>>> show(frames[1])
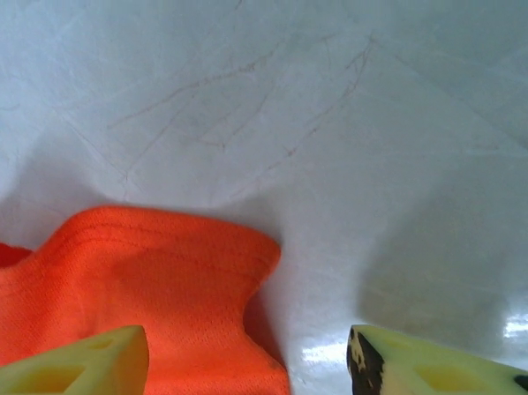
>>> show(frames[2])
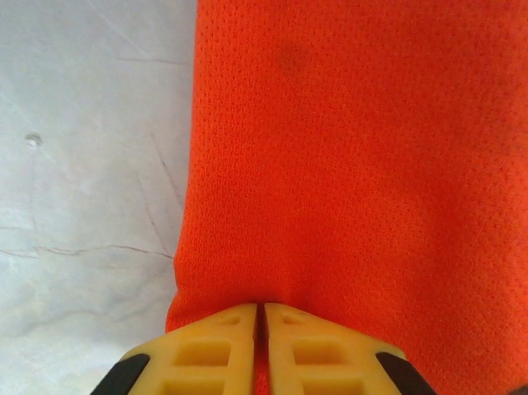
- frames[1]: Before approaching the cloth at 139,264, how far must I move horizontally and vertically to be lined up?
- 3.7 centimeters left and 0.3 centimeters up should do it.
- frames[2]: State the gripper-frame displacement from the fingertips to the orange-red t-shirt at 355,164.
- About 2.3 centimeters right, 4.4 centimeters up and 0.8 centimeters forward.
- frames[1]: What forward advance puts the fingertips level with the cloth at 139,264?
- 3.2 centimeters ahead.
